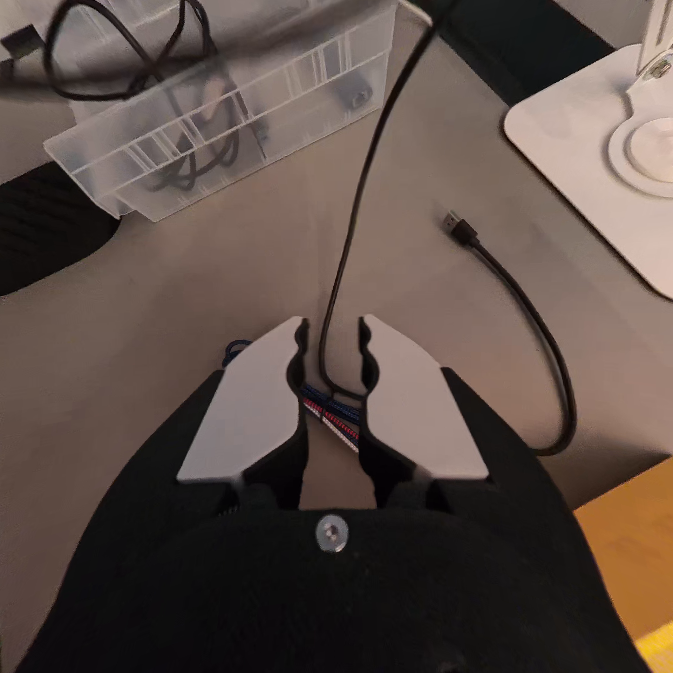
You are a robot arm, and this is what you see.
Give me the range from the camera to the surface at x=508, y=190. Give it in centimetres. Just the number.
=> 25.0
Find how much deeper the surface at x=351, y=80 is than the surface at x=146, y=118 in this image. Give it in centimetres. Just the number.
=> 4.5
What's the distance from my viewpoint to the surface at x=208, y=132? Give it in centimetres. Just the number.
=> 23.5
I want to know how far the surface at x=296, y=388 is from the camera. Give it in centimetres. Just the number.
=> 10.5
